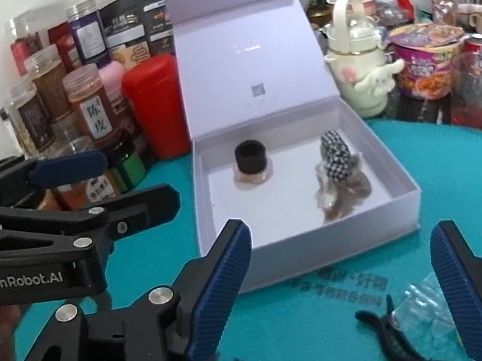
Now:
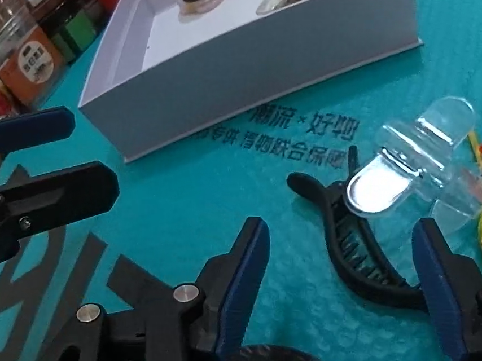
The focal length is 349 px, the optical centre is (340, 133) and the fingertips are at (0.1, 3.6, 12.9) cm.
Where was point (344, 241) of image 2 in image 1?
[392, 342]
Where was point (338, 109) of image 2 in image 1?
[374, 271]
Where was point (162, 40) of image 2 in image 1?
[225, 202]
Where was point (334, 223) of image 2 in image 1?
[384, 335]
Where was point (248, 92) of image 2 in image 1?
[317, 260]
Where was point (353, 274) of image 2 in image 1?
[396, 356]
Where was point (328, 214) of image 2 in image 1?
[381, 330]
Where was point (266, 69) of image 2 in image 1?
[330, 248]
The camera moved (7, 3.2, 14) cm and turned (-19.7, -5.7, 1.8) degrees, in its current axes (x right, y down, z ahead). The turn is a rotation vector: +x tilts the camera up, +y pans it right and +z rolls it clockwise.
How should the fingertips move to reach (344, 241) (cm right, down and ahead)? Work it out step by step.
Match in image 1: (392, 342)
Lens distortion: too large to triangulate
Estimated depth ≈ 14.6 cm
Right of the camera ≈ 0.2 cm
Down from the camera ≈ 4.7 cm
From the fingertips = (right, down, depth) - fingertips = (0.2, 4.7, 14.6) - (0.1, 3.6, 12.9) = (0.1, 1.1, 1.7) cm
Between the fingers? maybe
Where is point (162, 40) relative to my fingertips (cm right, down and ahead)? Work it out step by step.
Match in image 1: (225, 202)
Lens distortion: too large to triangulate
Estimated depth ≈ 29.5 cm
Right of the camera ≈ -17.0 cm
Down from the camera ≈ -8.9 cm
From the fingertips = (right, down, depth) - fingertips = (-17.0, -8.9, 29.5) - (0.1, 3.6, 12.9) = (-17.1, -12.5, 16.6) cm
Between the fingers? no
